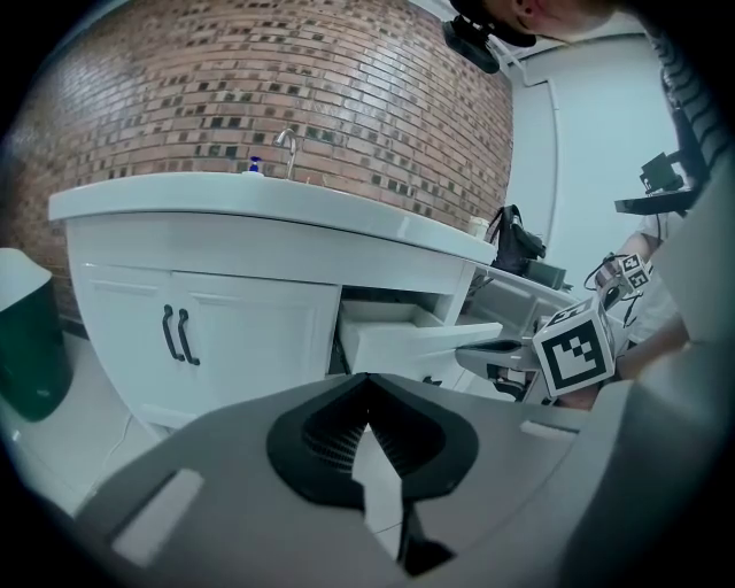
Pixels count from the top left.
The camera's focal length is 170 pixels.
The front-to-back separation from the point at (233, 267) back to the point at (471, 247) is 109 mm.
The point at (442, 354) appears at a camera distance of 241 mm.
The actual distance between the point at (281, 222) and the point at (442, 354) is close to 308 mm.
The point at (210, 263) lies at roughly 209 mm from the camera.
Between the point at (281, 222) and the point at (469, 322), the one that lies farther from the camera is the point at (469, 322).
